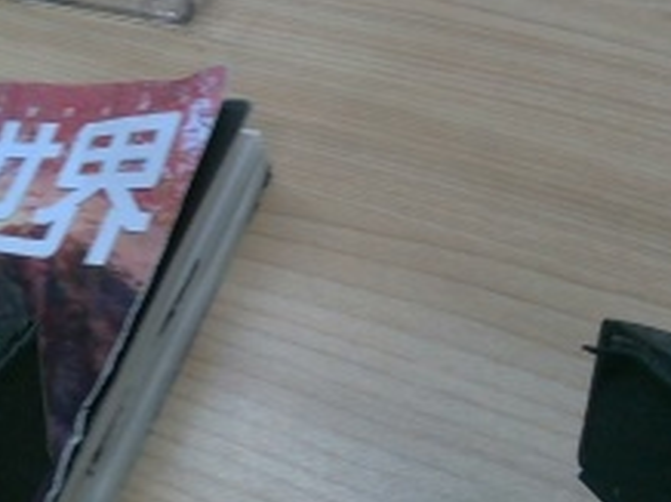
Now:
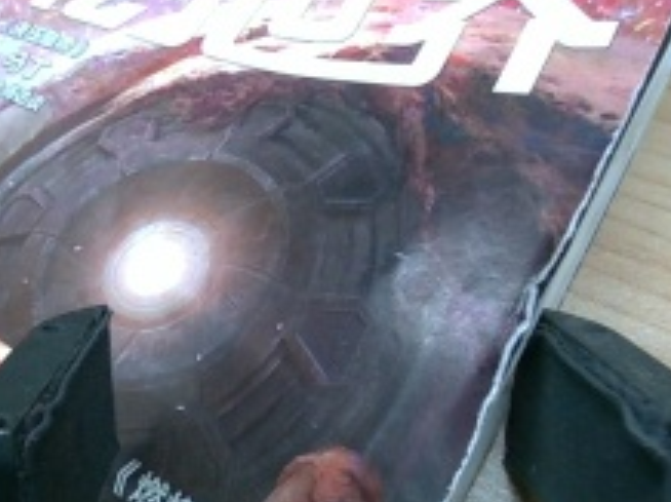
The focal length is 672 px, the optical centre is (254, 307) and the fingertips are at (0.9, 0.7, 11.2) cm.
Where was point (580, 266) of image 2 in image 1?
[177, 375]
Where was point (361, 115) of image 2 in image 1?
[10, 281]
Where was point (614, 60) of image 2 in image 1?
[147, 241]
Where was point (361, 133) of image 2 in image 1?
[9, 296]
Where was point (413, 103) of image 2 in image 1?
[41, 271]
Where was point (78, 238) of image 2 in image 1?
out of view
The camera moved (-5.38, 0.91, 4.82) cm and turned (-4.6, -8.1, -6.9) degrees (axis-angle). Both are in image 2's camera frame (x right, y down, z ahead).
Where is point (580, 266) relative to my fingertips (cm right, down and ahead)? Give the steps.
Match in image 1: (177, 375)
Lens distortion: small
With the camera's turn undone = (177, 375) rotated by (4.6, 8.1, 6.9) degrees = (268, 317)
Disparity in x = 268 - 580 = -312 px
Pixels from centre = 268 - 254 = 14 px
Depth = (focal length · move right - pixels from centre · move ahead) / disparity = (672 · (-5.38) - 14 · 4.82) / (-312) = (-3615.36 - 67.48) / (-312) = -3682.84 / (-312) = 11.8 cm
Right of the camera = (x - centre x) · depth / focal length = (580 - 254) · 11.8 / 672 = 5.7 cm
Down from the camera = (y - centre y) · depth / focal length = (266 - 307) · 11.8 / 672 = -0.7 cm
From the fingertips = (right, down, depth) - fingertips = (5.7, -0.7, 11.8) - (0.9, 0.7, 11.2) = (4.8, -1.4, 0.6) cm
Is that point where the fingertips would close? maybe
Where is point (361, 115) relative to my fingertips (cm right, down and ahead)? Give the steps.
Match in image 1: (10, 281)
Lens distortion: small
With the camera's turn undone = (10, 281) rotated by (4.6, 8.1, 6.9) degrees = (119, 206)
Disparity in x = 119 - 361 = -242 px
Pixels from centre = 119 - 254 = -135 px
Depth = (focal length · move right - pixels from centre · move ahead) / disparity = (672 · (-5.38) - (-135) · 4.82) / (-242) = (-3615.36 - (-650.7)) / (-242) = -2964.66 / (-242) = 12.3 cm
Right of the camera = (x - centre x) · depth / focal length = (361 - 254) · 12.3 / 672 = 2.0 cm
Down from the camera = (y - centre y) · depth / focal length = (115 - 307) · 12.3 / 672 = -3.5 cm
From the fingertips = (right, down, depth) - fingertips = (2.0, -3.5, 12.3) - (0.9, 0.7, 11.2) = (1.1, -4.2, 1.1) cm
Is that point where the fingertips would close? no
